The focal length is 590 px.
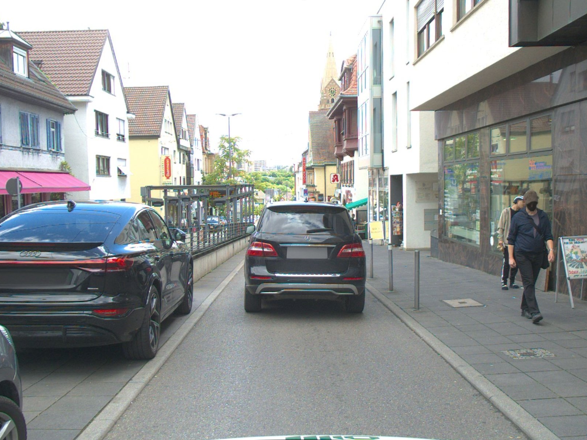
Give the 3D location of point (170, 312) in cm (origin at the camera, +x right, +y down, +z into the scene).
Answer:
(-154, 111, 744)

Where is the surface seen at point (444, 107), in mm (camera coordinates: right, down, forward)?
(4445, -3132, 17315)

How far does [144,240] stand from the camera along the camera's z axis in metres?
6.50

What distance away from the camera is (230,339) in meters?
7.33

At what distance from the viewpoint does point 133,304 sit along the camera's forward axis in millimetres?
5591

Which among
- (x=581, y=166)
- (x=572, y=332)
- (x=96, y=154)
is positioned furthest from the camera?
(x=96, y=154)

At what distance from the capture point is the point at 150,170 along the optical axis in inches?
2190

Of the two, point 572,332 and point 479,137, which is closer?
point 572,332

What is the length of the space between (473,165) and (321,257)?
10646 mm

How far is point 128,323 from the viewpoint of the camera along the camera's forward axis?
557 cm

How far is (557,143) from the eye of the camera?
10.3 metres

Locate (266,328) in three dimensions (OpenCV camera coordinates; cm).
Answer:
(-38, 142, 815)

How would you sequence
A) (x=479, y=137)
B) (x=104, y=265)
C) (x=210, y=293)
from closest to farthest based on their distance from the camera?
(x=104, y=265), (x=210, y=293), (x=479, y=137)

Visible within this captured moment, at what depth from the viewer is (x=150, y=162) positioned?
55.6 m

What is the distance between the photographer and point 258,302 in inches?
360

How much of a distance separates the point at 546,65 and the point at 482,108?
3.26 metres

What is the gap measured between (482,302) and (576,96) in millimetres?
3520

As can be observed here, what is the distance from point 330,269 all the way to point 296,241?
669mm

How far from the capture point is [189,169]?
72.0 meters

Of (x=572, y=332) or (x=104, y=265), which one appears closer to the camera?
(x=104, y=265)

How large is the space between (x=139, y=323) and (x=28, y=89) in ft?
83.4

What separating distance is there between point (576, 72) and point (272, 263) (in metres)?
5.75

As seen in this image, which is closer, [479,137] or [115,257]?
[115,257]
